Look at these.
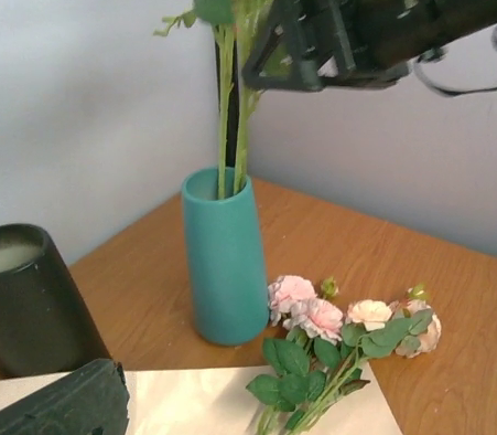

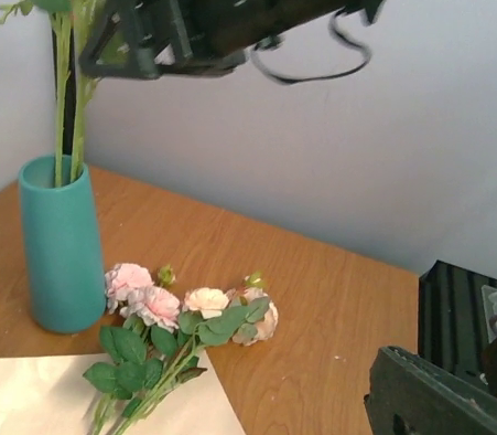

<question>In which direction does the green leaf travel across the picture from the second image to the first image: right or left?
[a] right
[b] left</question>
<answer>a</answer>
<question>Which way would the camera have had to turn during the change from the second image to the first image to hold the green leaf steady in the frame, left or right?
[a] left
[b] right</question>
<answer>b</answer>
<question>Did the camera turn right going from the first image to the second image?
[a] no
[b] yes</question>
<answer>b</answer>
